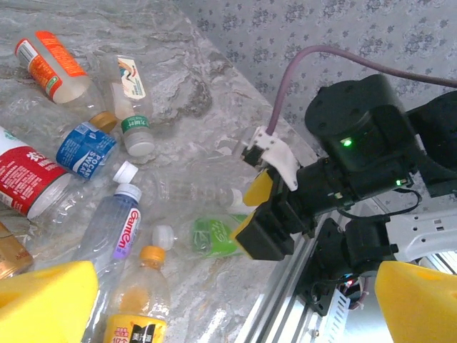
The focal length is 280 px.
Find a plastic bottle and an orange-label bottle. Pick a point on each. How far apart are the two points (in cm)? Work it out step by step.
Plastic bottle: pixel (138, 307), depth: about 28.6 cm
Orange-label bottle: pixel (124, 329), depth: about 27.2 cm
Difference across the image: about 1.8 cm
Depth difference = 28.6 - 27.2 = 1.4 cm
Total distance = sqrt(difference across the image^2 + depth difference^2) = sqrt(1.8^2 + 1.4^2) = 2.3 cm
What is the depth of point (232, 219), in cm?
40.4
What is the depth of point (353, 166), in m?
0.245
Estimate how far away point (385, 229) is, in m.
0.429
